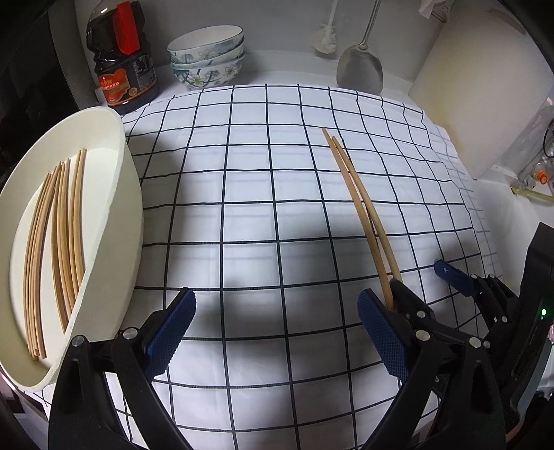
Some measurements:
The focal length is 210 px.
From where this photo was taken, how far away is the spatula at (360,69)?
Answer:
0.256 m
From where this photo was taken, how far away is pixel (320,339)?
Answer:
0.148 m
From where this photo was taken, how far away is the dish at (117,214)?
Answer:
0.100 m
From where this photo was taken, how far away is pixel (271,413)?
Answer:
0.116 m
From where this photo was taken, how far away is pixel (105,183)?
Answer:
0.161 m
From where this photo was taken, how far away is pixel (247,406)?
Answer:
0.117 m
